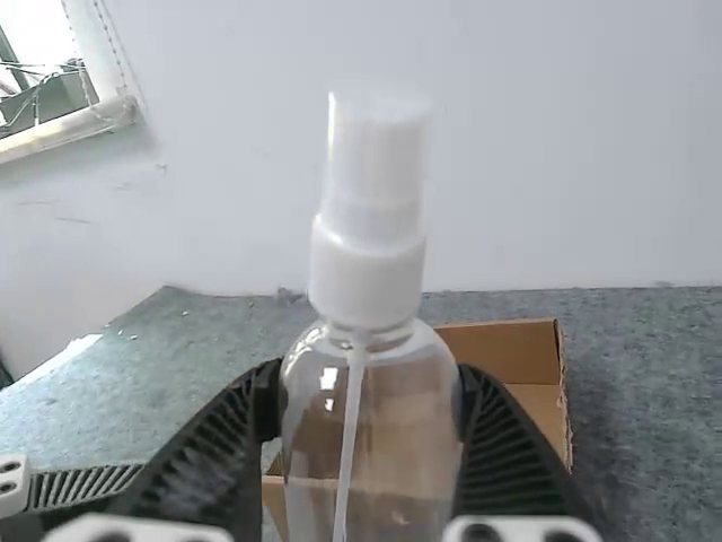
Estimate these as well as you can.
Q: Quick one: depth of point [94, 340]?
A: It's roughly 27.4 inches from the lens.
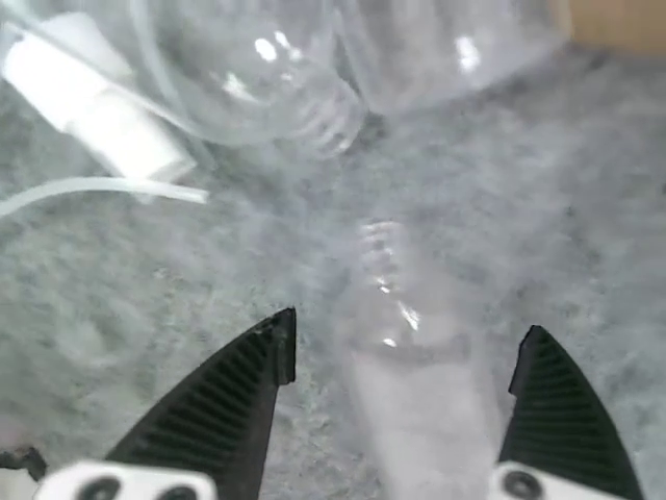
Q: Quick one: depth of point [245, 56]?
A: It's roughly 4.9 inches from the lens.
